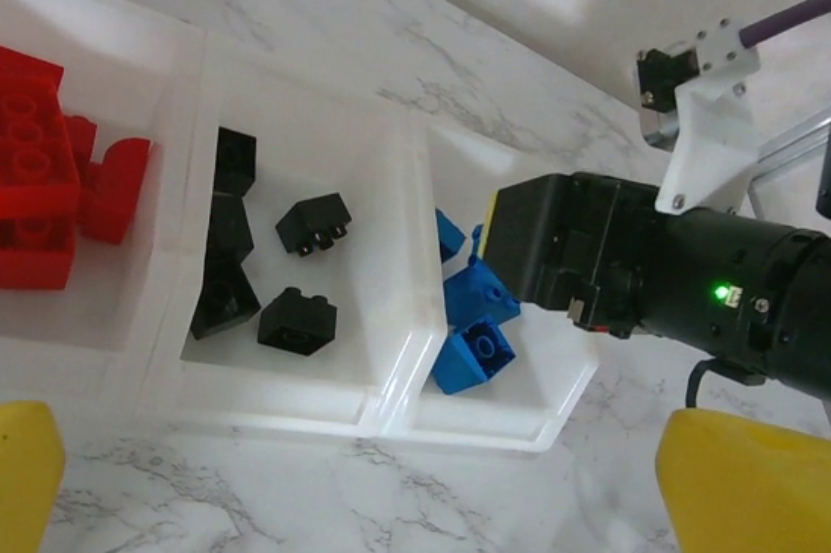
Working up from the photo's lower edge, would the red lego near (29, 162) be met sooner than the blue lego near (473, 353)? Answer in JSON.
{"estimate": "no"}
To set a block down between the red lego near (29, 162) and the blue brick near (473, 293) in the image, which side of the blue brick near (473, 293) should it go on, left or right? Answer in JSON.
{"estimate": "left"}
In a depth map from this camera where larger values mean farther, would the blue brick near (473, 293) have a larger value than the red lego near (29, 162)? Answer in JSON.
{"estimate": "yes"}
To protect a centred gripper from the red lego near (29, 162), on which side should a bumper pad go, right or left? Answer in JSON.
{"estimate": "left"}
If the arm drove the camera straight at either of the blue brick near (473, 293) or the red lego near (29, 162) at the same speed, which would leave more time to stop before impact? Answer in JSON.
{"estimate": "the blue brick"}
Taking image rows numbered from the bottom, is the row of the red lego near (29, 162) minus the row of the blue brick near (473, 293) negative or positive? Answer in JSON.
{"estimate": "positive"}
